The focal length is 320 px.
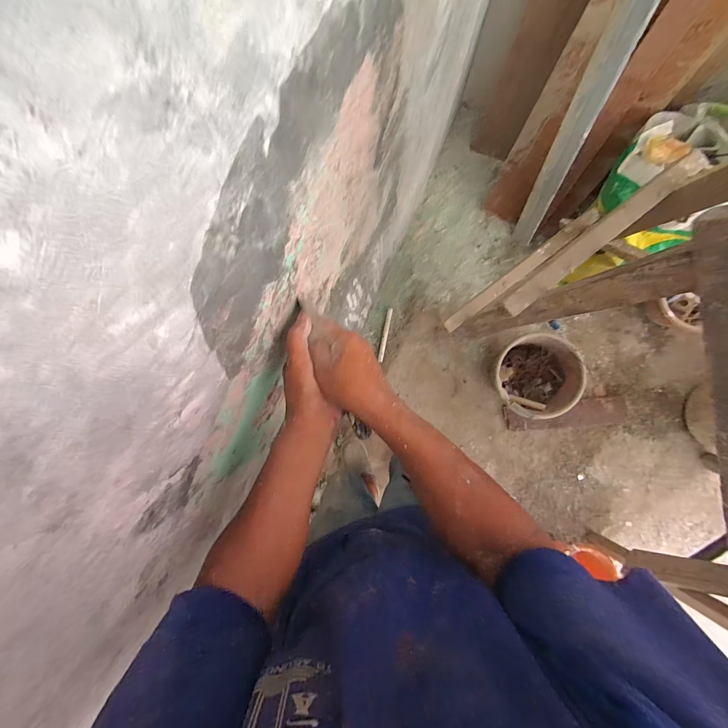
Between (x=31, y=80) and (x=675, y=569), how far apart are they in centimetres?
139.8

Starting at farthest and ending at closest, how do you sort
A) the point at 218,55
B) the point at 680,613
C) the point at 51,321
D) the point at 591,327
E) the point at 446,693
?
the point at 591,327 > the point at 680,613 > the point at 446,693 > the point at 218,55 > the point at 51,321

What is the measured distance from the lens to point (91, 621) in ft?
0.816

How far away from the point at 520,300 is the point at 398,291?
0.718 meters

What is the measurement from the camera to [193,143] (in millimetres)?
161

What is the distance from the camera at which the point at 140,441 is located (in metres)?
0.214

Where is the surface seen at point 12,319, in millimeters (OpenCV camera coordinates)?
(-128, -16, 116)

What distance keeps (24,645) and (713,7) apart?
1469 millimetres

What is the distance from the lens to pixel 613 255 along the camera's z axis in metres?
0.964

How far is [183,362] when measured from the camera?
0.226m

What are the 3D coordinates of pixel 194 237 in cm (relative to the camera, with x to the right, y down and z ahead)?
(-9.9, -7.4, 18.8)

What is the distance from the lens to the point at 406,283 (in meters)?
1.307

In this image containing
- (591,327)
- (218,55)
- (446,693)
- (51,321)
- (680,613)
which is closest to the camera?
(51,321)

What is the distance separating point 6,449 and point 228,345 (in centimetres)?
15.8

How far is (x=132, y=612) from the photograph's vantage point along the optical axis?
0.316 meters

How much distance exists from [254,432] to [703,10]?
4.295 ft

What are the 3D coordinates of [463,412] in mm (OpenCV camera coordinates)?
(398, 196, 1281)

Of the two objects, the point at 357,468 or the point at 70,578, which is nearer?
the point at 70,578

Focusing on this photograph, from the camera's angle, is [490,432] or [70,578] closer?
[70,578]

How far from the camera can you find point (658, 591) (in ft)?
0.860

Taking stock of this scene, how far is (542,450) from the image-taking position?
1239 mm

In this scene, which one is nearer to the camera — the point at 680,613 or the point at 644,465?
the point at 680,613

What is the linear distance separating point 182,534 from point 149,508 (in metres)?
0.114
